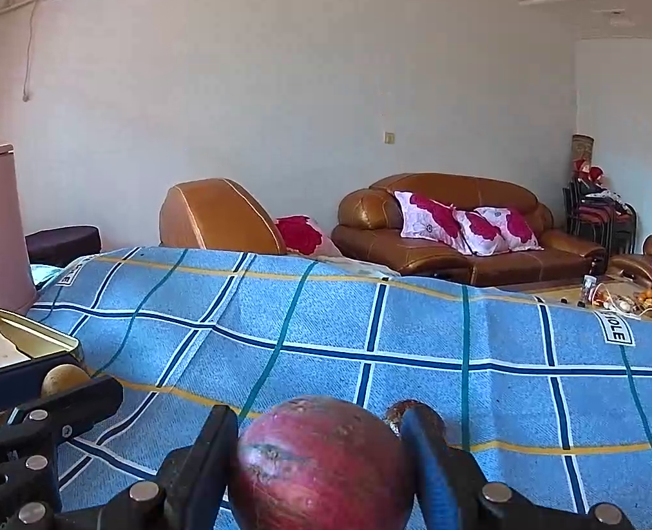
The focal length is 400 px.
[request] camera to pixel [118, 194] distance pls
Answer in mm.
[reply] Pixel [118, 194] appears at a camera distance of 2234 millimetres.
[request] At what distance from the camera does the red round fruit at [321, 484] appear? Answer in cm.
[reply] Looking through the camera, the red round fruit at [321, 484] is about 7.7 centimetres away.
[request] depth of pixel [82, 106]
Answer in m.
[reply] The distance between the lens and pixel [82, 106] is 1.976 metres.
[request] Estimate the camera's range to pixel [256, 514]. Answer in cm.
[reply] Pixel [256, 514] sits 7.7 centimetres from the camera.
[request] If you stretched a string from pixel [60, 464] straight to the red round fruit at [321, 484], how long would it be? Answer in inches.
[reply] Between pixel [60, 464] and the red round fruit at [321, 484], the distance is 8.6 inches.
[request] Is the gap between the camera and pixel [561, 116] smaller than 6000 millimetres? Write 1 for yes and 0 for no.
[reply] 1
